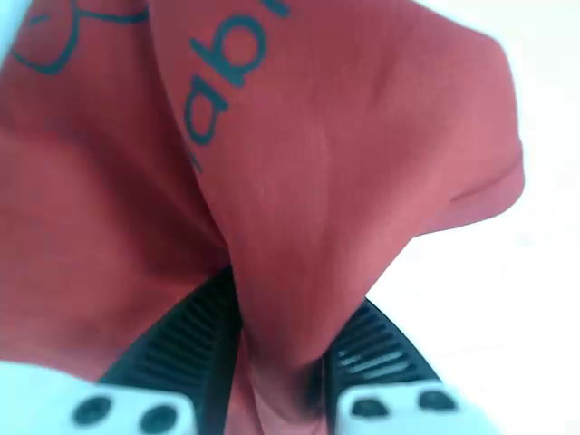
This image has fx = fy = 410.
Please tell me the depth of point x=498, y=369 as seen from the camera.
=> 195mm
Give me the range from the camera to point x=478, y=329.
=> 191mm
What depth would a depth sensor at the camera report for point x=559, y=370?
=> 207mm
